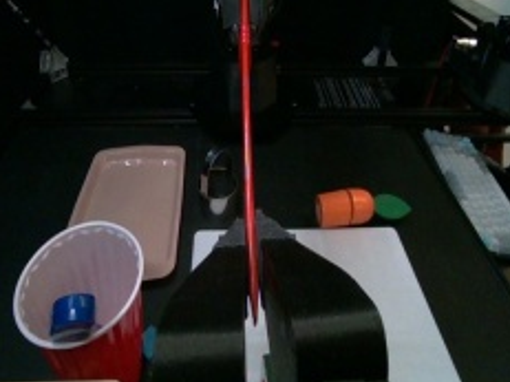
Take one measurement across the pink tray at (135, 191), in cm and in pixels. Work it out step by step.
Physical size ≈ 14.9 cm
Edge pixels: (75, 203), (181, 215)
Size in the image = √((181 - 75)² + (215 - 203)²) = 107 px
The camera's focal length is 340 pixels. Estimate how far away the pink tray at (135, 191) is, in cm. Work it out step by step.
Depth = focal length · physical size / size in the image = 340 · 14.9 / 107 = 47.3 cm
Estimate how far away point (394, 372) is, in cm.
32.3
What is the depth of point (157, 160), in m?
0.554
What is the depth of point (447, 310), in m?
0.370
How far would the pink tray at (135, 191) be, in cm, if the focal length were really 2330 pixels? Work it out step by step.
Depth = focal length · physical size / size in the image = 2330 · 14.9 / 107 = 324.5 cm
